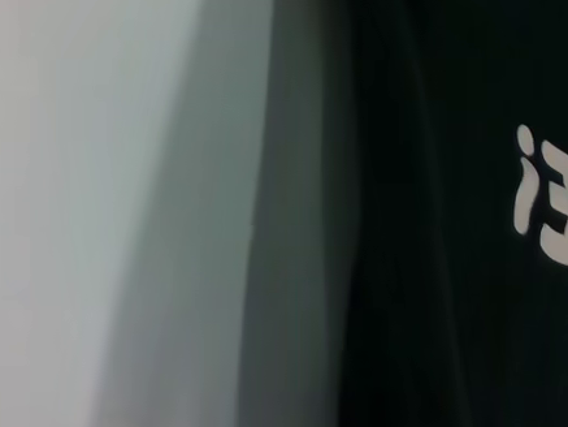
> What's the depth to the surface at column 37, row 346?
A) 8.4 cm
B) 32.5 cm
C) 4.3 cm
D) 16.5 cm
D) 16.5 cm
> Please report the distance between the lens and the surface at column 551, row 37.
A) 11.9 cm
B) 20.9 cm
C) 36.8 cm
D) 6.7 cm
C) 36.8 cm
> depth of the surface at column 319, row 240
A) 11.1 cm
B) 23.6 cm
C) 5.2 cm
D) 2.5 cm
B) 23.6 cm
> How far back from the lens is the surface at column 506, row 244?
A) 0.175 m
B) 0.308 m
B) 0.308 m
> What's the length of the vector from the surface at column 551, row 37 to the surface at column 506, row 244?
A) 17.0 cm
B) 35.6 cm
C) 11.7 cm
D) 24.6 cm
C) 11.7 cm
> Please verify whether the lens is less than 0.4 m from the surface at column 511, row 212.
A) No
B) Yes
B) Yes
